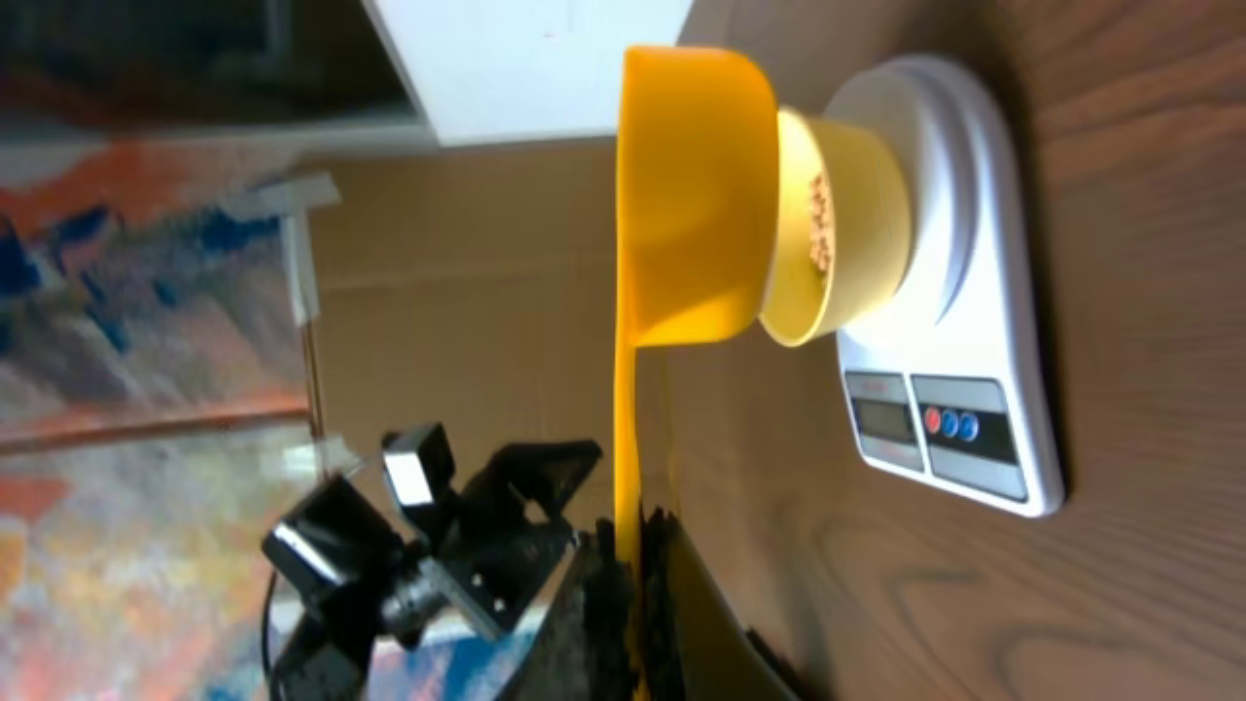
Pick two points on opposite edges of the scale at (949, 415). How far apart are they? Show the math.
True span ~ 21.3 cm
Edge pixels: (897, 60), (962, 496)
Span in the image = sqrt((962 - 897)**2 + (496 - 60)**2) = 441 px
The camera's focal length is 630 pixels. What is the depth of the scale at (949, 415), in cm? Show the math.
Distance = focal length * true span / span in the image = 630 * 21.3 / 441 = 30.4 cm
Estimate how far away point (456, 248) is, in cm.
107.7
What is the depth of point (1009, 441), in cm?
26.9
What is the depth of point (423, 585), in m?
0.429
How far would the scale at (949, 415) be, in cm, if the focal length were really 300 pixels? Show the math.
Distance = focal length * true span / span in the image = 300 * 21.3 / 441 = 14.5 cm
